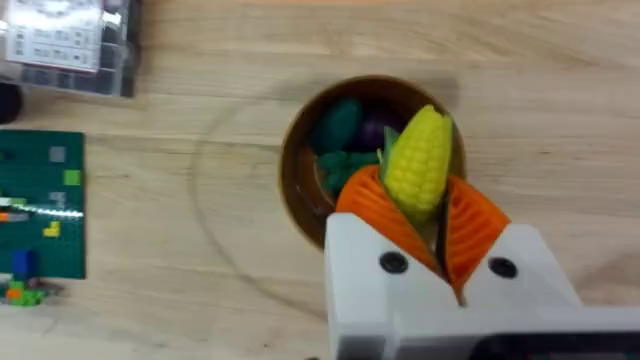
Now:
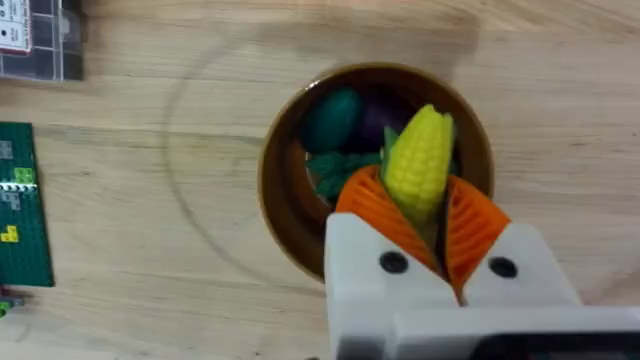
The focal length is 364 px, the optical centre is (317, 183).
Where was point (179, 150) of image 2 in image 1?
[207, 156]
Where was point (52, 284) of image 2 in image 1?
[83, 276]
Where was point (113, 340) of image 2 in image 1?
[134, 330]
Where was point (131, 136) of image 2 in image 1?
[167, 144]
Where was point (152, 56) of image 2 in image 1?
[190, 79]
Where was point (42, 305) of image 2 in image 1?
[72, 297]
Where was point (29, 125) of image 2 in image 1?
[82, 134]
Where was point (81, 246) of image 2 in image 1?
[114, 241]
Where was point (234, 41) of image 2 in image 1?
[258, 68]
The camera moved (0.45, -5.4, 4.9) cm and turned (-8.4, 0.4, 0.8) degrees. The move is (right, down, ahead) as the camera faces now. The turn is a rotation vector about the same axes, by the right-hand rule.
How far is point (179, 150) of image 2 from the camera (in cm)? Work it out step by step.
In image 1: (207, 156)
Lens distortion: small
Without the rotation = (207, 156) rotated by (8.4, -0.4, -0.8) degrees = (201, 103)
Shift in y = 103 - 150 = -47 px
Pixels from centre = 103 - 183 = -80 px
Depth = (focal length * move down - pixels from centre * move ahead) / shift = (364 * (-5.4) - (-80) * 4.9) / (-47) = (-1965.6 - (-392)) / (-47) = -1573.6 / (-47) = 33.5 cm
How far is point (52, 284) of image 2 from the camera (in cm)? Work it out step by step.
In image 1: (83, 276)
Lens distortion: small
Without the rotation = (83, 276) rotated by (8.4, -0.4, -0.8) degrees = (87, 224)
Shift in y = 224 - 284 = -60 px
Pixels from centre = 224 - 183 = 41 px
Depth = (focal length * move down - pixels from centre * move ahead) / shift = (364 * (-5.4) - 41 * 4.9) / (-60) = (-1965.6 - 200.9) / (-60) = -2166.5 / (-60) = 36.1 cm
